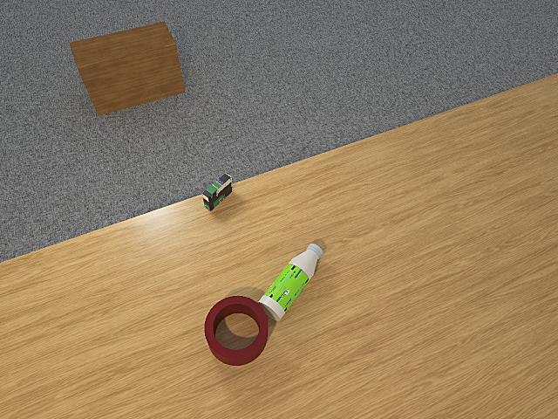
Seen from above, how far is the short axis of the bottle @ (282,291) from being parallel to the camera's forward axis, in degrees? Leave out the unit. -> 54
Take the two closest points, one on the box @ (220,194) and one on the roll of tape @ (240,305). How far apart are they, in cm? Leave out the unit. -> 21
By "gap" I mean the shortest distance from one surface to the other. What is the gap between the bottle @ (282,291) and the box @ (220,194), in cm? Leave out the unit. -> 20
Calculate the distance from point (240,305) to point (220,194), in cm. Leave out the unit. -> 24
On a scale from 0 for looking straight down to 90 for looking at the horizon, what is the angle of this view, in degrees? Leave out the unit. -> 33
